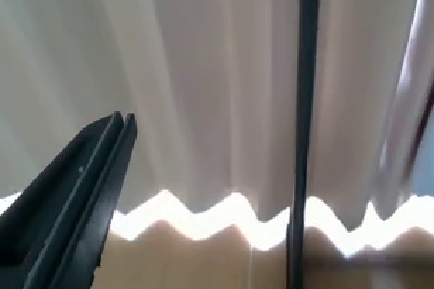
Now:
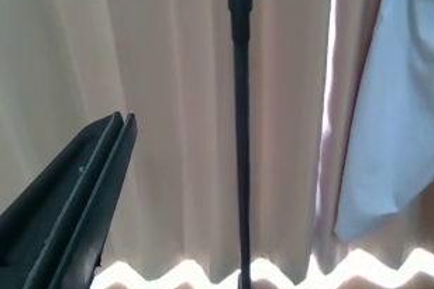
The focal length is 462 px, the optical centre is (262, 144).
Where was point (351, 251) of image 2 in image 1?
[415, 201]
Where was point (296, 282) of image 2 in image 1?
[350, 228]
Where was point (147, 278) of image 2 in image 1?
[192, 210]
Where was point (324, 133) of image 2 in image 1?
[403, 80]
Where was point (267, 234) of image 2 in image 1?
[321, 178]
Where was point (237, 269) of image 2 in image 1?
[287, 211]
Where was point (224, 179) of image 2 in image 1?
[278, 126]
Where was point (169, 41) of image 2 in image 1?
out of view
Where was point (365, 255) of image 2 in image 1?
[431, 206]
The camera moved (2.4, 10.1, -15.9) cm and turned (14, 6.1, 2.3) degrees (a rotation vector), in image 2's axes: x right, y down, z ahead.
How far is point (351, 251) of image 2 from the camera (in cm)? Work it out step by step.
Same point in image 1: (415, 201)
Lens distortion: small
Without the rotation = (415, 201) rotated by (-14, -6.1, -2.3) degrees = (374, 312)
Disparity in y = 312 - 251 = 61 px
Pixels from centre = 312 - 144 = 168 px
Depth = (focal length × move down - pixels from centre × move ahead) / disparity = (462 × 10.1 - 168 × (-15.9)) / 61 = (4666.2 - (-2671.2)) / 61 = 7337.4 / 61 = 120.3 cm
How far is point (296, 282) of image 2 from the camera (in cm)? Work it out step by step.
Same point in image 1: (350, 228)
Lens distortion: small
Without the rotation = (350, 228) rotated by (-14, -6.1, -2.3) degrees = (310, 347)
Disparity in y = 347 - 282 = 65 px
Pixels from centre = 347 - 144 = 203 px
Depth = (focal length × move down - pixels from centre × move ahead) / disparity = (462 × 10.1 - 203 × (-15.9)) / 65 = (4666.2 - (-3227.7)) / 65 = 7893.9 / 65 = 121.4 cm
